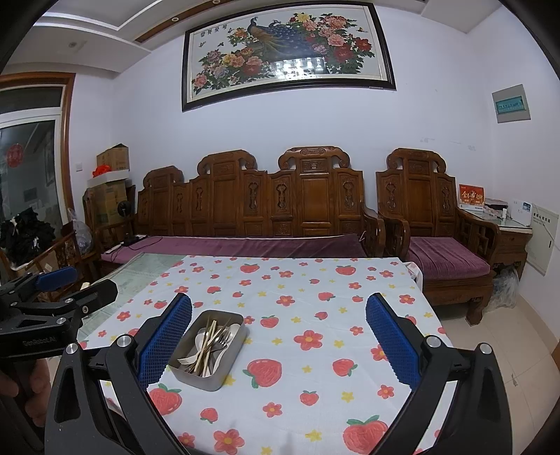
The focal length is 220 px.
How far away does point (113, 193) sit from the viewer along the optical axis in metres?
1.649

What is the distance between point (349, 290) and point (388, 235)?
59.7 centimetres

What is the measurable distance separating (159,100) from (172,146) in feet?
1.837

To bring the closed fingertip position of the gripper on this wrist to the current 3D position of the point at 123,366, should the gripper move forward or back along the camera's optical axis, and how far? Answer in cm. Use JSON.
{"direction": "back", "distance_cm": 7.8}

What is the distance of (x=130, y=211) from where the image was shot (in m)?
1.682

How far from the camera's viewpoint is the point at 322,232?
1.508 m

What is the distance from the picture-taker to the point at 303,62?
1.265 metres

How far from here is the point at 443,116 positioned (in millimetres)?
1136

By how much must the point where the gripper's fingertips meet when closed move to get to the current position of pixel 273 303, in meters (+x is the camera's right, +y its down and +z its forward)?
(-0.017, 0.168, 0.501)

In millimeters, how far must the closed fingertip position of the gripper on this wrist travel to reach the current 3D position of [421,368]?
91

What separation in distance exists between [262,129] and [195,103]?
0.705 metres

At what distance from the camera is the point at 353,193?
1.448 meters

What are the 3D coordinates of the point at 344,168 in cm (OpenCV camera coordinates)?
(46.9, -48.1, 144.5)

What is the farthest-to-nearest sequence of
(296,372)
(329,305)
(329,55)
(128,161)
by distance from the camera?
1. (128,161)
2. (329,55)
3. (329,305)
4. (296,372)

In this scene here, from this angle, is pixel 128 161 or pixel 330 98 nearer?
pixel 330 98

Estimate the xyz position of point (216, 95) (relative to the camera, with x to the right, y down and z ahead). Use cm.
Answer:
(-52.6, -118.8, 148.6)

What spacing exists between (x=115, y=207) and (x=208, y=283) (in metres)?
1.692

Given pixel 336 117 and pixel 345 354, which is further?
pixel 336 117

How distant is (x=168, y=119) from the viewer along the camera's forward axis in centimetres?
163.5

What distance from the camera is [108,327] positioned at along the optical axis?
1.581 ft

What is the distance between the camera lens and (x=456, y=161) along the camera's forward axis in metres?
1.207

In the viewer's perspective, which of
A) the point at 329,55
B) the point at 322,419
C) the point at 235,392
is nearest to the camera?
the point at 322,419

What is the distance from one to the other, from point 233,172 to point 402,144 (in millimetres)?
1326

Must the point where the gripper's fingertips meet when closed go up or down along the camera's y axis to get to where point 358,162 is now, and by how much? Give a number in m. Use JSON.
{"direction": "up", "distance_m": 0.573}

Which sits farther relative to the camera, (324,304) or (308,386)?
(324,304)

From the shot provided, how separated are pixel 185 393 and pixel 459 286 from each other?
4.103 feet

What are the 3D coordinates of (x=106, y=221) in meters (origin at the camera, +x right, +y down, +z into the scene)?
(-1.665, -0.145, 1.587)
